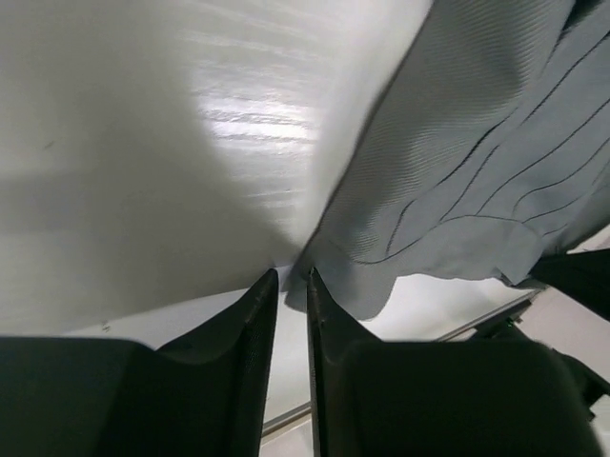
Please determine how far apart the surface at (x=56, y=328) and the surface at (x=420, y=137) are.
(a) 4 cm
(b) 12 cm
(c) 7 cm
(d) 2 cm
(b) 12 cm
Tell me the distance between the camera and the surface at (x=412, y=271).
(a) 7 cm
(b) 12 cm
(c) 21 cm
(c) 21 cm
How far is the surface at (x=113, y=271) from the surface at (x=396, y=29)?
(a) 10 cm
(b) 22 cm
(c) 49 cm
(a) 10 cm
